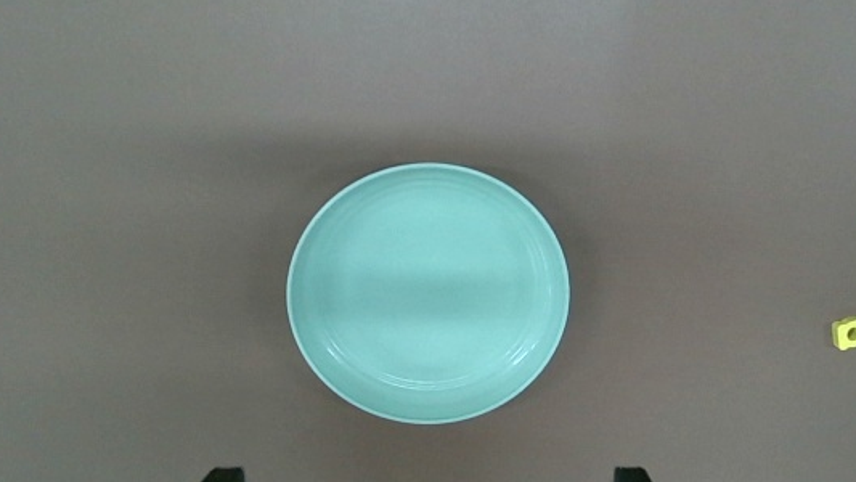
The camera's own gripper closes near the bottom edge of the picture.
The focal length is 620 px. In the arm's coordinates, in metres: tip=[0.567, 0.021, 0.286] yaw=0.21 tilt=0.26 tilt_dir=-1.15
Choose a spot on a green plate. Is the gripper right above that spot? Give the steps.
Green plate: at (428, 294)
Spot straight below the gripper: (431, 196)
Error right in the picture ~ -0.006 m
Error up in the picture ~ -0.074 m
Picture right, in the arm's axes = (cos(yaw), sin(yaw)) = (cos(0.21), sin(0.21)) = (0.978, 0.208)
Picture up, in the arm's axes = (-sin(yaw), cos(yaw)) = (-0.208, 0.978)
Move = error right * picture right + error up * picture up = -0.006 * (0.978, 0.208) + (-0.074) * (-0.208, 0.978) = (0.010, -0.074) m
New position = tip + move = (0.567, 0.021) + (0.010, -0.074) = (0.577, -0.053) m
Length of the move = sqrt(0.010**2 + (-0.074)**2) = 0.075 m
Lined up (within 0.02 m)? 0.075 >= 0.02, so no
